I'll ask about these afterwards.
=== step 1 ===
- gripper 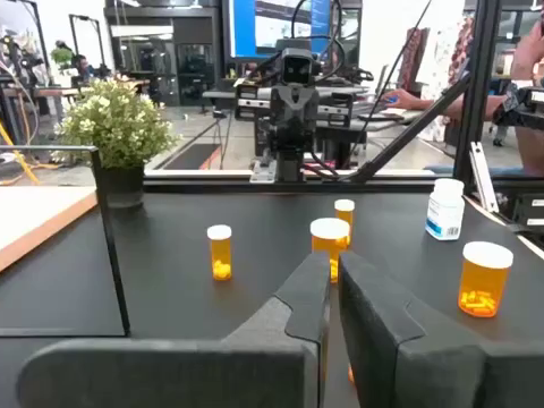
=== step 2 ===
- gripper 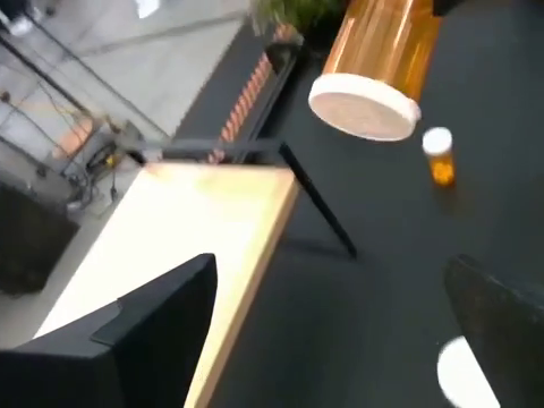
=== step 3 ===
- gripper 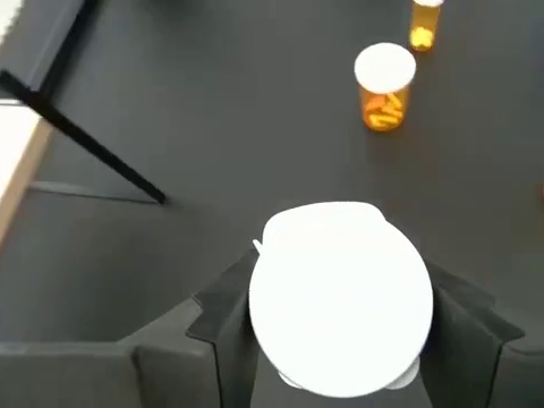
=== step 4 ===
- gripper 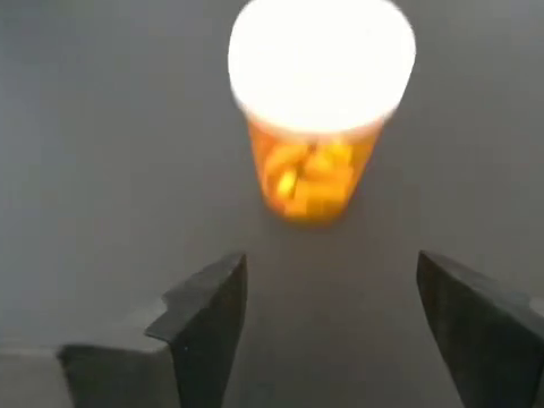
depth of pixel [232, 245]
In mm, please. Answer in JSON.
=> {"answer_mm": 139}
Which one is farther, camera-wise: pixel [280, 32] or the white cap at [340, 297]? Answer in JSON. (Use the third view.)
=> {"answer": "pixel [280, 32]"}
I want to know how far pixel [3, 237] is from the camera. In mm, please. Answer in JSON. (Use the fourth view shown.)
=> {"answer_mm": 145}
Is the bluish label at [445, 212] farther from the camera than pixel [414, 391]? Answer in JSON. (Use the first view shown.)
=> {"answer": true}
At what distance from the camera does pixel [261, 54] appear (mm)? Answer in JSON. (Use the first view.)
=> {"answer_mm": 1409}
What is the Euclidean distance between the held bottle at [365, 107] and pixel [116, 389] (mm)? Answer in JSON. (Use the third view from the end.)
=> {"answer_mm": 139}
